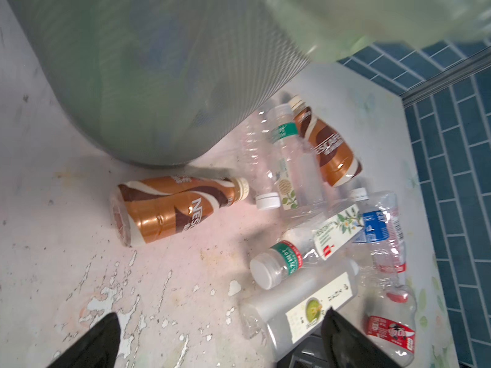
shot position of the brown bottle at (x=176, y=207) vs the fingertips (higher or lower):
higher
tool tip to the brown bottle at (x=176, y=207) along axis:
11.8 cm
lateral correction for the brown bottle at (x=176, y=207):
left
